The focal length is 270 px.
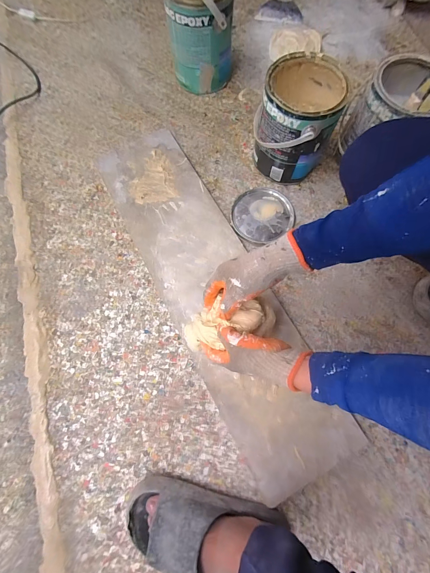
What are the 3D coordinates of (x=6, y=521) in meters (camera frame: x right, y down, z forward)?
(-0.370, 0.417, 0.471)

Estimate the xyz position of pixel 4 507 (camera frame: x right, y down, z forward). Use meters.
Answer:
(-0.378, 0.396, 0.476)

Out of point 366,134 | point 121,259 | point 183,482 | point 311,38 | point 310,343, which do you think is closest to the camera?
point 366,134

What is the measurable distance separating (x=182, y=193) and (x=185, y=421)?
50.2cm

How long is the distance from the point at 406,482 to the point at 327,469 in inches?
5.84

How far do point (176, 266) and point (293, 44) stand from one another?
76.3 cm

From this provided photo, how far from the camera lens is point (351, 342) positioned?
55.2 cm

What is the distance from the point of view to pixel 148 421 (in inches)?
20.26

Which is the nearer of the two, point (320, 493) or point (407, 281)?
point (320, 493)

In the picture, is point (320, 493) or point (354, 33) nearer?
point (320, 493)

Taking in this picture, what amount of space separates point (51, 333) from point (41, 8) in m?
1.073

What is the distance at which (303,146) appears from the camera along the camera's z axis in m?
0.542

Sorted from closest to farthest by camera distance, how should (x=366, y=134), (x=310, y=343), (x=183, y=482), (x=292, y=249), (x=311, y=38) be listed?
(x=292, y=249) < (x=366, y=134) < (x=183, y=482) < (x=310, y=343) < (x=311, y=38)

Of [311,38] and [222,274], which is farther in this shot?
[311,38]

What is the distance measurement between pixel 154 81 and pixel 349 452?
103.2cm

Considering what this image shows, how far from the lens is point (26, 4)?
2.874 feet

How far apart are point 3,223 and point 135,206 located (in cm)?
32.1

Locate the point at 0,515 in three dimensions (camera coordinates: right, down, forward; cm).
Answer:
(-38.3, 40.9, 47.4)

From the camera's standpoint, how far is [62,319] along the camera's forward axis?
0.573 metres

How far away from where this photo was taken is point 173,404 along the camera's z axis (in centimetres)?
52.3

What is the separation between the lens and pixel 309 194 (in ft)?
2.156

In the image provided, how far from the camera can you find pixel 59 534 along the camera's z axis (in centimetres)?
46.1

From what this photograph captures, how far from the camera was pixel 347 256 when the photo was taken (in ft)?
1.075
